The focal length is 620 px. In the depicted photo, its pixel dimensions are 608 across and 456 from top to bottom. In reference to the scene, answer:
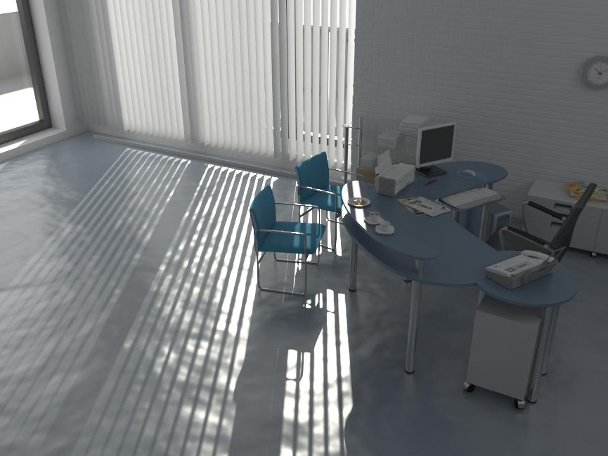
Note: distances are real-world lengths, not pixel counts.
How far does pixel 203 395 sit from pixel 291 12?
4.26m

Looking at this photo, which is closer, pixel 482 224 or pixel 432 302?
pixel 432 302

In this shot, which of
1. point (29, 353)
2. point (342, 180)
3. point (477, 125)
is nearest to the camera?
point (29, 353)

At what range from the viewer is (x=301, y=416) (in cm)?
373

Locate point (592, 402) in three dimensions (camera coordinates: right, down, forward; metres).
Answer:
(1.77, 1.07, 3.83)

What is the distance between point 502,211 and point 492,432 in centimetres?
227

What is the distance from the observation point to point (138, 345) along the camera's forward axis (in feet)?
14.3

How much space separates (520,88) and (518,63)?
0.72ft

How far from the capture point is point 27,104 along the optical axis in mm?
8251

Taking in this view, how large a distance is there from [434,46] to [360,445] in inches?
152

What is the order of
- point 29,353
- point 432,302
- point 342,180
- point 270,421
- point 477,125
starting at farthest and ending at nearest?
point 342,180 → point 477,125 → point 432,302 → point 29,353 → point 270,421

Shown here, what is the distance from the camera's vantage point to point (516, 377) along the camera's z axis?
3.71 metres

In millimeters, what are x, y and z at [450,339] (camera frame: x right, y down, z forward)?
(1041, 787, 4413)

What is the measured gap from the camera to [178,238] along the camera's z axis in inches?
229

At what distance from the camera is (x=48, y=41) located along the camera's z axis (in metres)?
7.98

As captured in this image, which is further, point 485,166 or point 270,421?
point 485,166

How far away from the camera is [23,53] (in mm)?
8044

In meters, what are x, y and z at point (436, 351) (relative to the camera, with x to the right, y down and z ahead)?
(0.91, 0.85, 4.28)

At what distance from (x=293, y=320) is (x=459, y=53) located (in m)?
2.99

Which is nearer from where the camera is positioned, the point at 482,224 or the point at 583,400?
the point at 583,400

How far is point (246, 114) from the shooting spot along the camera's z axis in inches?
287

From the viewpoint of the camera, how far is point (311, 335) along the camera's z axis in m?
4.46

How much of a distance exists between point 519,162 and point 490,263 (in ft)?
7.88
